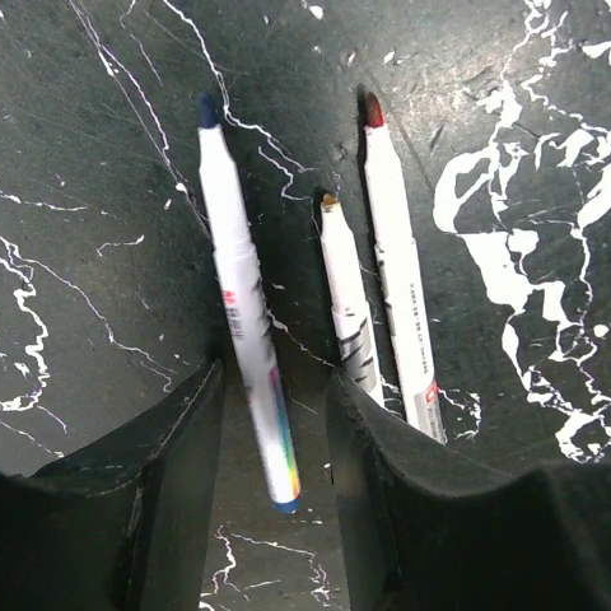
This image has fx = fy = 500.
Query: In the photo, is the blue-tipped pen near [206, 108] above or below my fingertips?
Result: In the photo, the blue-tipped pen near [206, 108] is above the fingertips.
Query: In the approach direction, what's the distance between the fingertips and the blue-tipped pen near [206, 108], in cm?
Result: The blue-tipped pen near [206, 108] is 2.1 cm ahead.
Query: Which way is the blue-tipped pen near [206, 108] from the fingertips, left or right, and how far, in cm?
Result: Just about 1.4 cm to the left.
